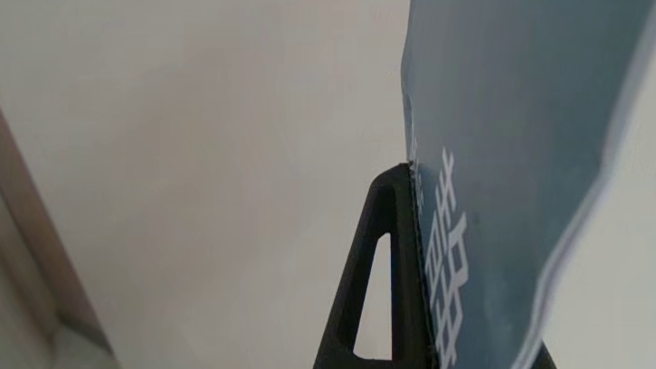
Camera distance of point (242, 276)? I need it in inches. It's 17 in away.
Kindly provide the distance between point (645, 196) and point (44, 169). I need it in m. My estimate is 0.43 m.
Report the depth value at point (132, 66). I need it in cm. Close to 34 cm.
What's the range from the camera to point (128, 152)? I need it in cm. Depth: 39 cm.
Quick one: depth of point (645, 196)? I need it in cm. Roughly 24 cm.
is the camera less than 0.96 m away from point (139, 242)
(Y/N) Y
